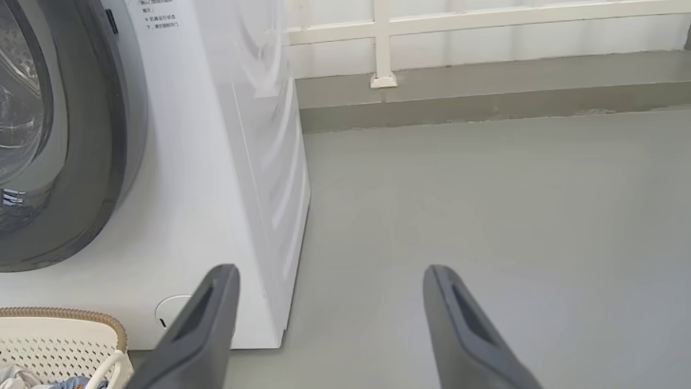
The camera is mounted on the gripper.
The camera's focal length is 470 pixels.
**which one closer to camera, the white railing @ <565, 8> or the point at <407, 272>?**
the point at <407, 272>

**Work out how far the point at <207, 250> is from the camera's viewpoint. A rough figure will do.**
roughly 528 millimeters

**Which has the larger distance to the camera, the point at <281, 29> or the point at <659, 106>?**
the point at <659, 106>

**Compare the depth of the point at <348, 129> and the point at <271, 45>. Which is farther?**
the point at <348, 129>

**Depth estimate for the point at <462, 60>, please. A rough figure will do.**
roughly 1358 millimeters

